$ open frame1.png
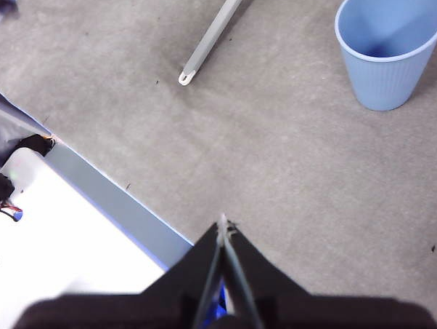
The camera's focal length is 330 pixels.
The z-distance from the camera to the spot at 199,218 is 37.9 centimeters.
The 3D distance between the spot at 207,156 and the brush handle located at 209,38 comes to 17.6 centimeters.
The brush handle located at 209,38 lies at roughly 46.3 centimeters from the camera.
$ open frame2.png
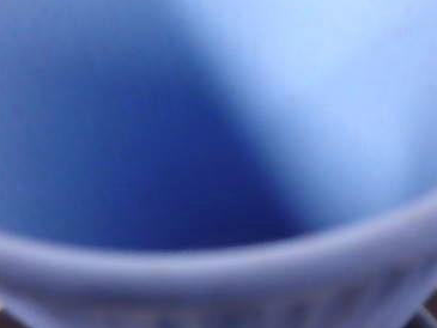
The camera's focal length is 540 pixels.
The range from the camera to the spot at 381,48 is 9.1 centimeters.
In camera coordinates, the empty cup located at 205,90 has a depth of 11.8 centimeters.
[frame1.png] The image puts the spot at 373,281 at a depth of 29.5 centimeters.
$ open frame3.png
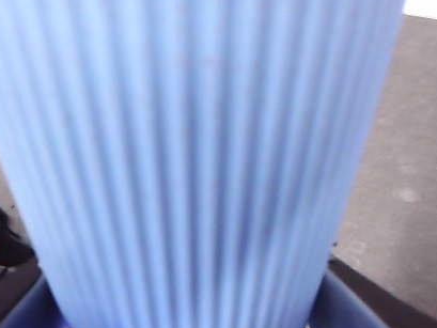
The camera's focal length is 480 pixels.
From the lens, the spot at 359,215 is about 47.3 centimeters away.
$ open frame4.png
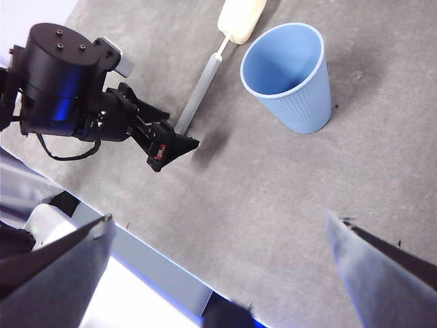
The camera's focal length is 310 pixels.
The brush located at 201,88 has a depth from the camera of 47.1 centimeters.
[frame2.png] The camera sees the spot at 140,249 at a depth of 13.5 centimeters.
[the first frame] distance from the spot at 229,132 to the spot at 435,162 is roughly 21.8 centimeters
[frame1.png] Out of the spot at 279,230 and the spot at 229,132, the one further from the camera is the spot at 229,132.
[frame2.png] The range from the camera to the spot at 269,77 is 11.3 centimeters.
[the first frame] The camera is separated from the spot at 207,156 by 40.4 centimeters.
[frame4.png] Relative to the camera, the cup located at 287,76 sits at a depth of 36.4 centimeters.
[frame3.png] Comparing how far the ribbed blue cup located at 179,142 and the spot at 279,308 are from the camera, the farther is the spot at 279,308.
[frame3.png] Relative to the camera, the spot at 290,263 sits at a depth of 8.1 centimeters.
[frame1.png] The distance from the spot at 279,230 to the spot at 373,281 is 9.6 centimeters.
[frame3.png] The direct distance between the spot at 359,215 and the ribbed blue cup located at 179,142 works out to 43.9 centimeters.
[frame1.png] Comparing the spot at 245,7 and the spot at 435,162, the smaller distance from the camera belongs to the spot at 435,162.
